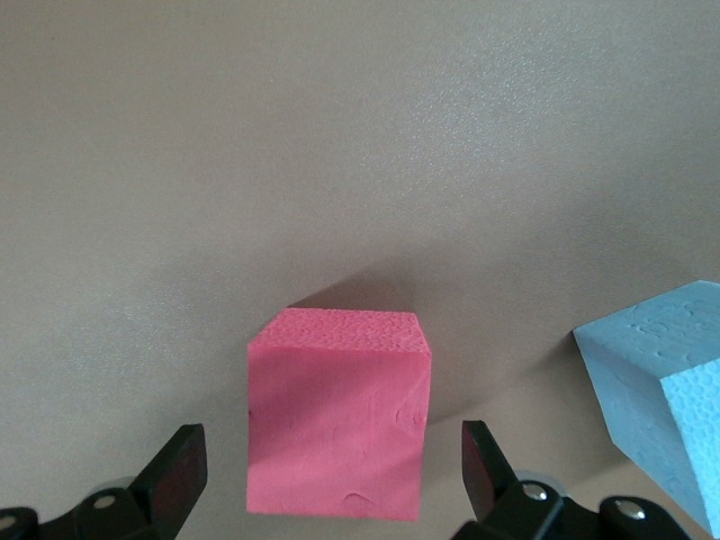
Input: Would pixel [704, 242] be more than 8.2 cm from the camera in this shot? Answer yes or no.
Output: yes
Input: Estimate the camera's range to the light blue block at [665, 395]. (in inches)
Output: 5.5
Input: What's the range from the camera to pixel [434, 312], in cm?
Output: 19.5
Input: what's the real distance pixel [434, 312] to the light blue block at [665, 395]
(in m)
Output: 0.089
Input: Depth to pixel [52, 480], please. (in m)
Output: 0.211
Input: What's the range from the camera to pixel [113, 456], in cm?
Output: 20.8
